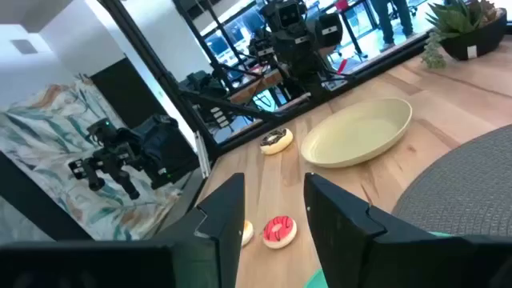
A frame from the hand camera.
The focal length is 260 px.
I'm aiming for the red donut: left or right from here? Reply in plain English.
Going by the photo, right.

How far does the TCP still need to travel forward to reach the level of the red donut, in cm? A rough figure will do. Reply in plain English.
Approx. 19cm.

For alignment with the red donut, how much vertical motion in the tool frame does the gripper need, in cm? A rough figure will do. Reply in plain English.
Offset is 18cm down.

